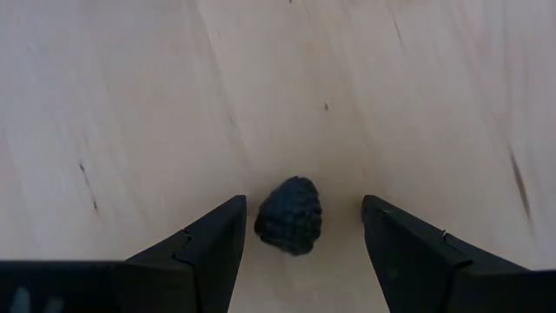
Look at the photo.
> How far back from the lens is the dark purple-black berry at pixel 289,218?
About 4.0 inches
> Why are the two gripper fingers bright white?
They aren't white; both gripper fingers are black.
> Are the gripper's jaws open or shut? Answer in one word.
Open
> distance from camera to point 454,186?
About 4.3 inches
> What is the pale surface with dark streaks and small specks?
It looks like a light wooden surface.
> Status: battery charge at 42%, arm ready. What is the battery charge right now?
It's at 42%.
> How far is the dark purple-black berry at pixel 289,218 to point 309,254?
About 0.8 inches
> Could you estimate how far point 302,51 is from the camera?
About 4.5 inches
